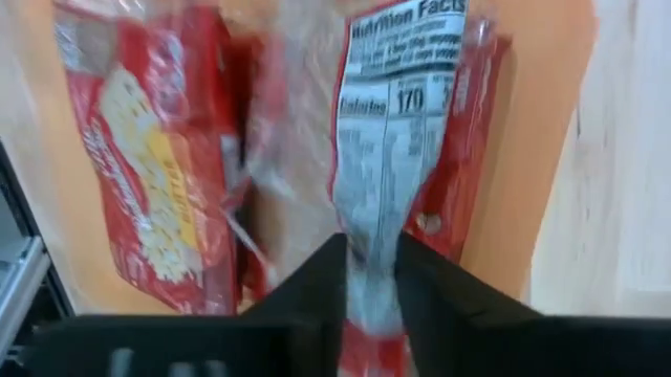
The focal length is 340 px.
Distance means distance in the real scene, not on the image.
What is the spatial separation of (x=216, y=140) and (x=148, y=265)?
0.265 ft

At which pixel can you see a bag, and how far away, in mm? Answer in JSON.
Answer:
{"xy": [136, 167], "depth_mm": 160}

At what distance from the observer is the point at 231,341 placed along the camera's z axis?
33 millimetres

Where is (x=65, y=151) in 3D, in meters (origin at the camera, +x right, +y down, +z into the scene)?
(-0.216, -0.031, 0.265)

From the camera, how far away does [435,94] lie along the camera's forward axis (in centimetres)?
9.3

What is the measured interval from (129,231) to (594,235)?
0.25 metres

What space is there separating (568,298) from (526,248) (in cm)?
4.1

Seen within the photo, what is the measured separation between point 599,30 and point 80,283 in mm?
426

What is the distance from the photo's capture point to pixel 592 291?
0.640 feet

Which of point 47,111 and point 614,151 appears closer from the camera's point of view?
point 614,151

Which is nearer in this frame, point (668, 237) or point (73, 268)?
point (668, 237)

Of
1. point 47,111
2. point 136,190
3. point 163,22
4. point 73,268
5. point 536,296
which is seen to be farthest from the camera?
point 73,268

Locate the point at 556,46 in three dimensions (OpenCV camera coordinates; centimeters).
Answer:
(10.8, -7.1, 16.5)

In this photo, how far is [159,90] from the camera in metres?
0.14

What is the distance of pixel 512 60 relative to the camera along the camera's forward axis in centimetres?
17.1

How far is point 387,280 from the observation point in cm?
10.5

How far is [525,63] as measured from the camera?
0.17m

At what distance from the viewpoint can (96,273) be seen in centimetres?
30.0
